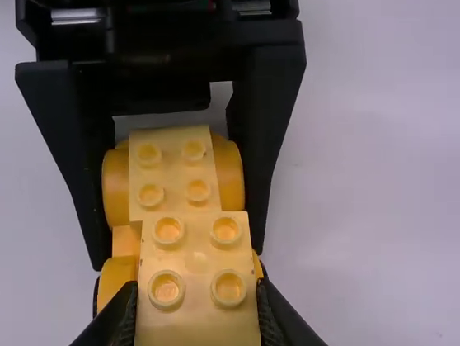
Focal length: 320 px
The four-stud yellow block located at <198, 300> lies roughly 0.4 inches from the fingertips.
